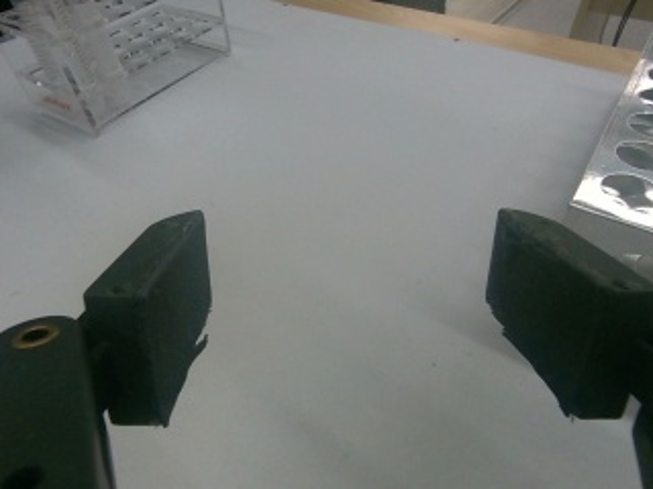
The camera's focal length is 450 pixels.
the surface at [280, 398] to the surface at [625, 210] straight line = 14.4 cm
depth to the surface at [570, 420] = 17.3 cm
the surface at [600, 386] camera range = 7.5 cm
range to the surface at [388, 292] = 21.8 cm
